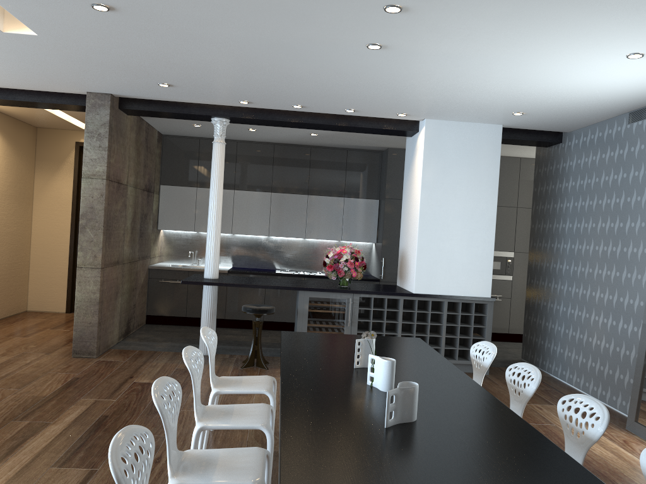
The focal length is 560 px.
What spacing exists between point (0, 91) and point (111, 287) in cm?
261

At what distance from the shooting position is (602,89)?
490 cm

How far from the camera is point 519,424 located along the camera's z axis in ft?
8.77

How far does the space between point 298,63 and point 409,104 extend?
1649 mm

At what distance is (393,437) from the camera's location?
7.84 feet

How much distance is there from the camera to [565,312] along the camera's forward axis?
665 cm

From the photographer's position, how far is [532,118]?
20.3 feet

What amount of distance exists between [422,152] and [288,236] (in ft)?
10.6

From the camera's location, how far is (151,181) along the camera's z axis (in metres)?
8.45

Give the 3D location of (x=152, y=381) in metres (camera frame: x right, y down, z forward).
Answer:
(-1.69, 1.39, 5.56)

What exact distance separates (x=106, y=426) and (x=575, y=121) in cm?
560

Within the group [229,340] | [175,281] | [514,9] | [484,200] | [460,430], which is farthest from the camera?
[175,281]

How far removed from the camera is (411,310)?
670cm

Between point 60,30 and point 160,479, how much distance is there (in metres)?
3.33

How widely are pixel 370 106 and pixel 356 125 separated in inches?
26.6

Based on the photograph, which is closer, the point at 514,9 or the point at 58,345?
the point at 514,9

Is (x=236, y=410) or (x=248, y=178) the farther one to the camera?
(x=248, y=178)

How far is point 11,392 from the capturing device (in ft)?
16.2

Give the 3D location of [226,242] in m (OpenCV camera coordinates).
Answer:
(-1.63, 0.02, 9.45)

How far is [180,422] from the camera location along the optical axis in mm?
4465

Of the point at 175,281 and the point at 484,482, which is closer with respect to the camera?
the point at 484,482

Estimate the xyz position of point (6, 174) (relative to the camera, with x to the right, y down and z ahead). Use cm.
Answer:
(-462, -98, 817)

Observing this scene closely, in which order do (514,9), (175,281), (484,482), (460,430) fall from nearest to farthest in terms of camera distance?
1. (484,482)
2. (460,430)
3. (514,9)
4. (175,281)
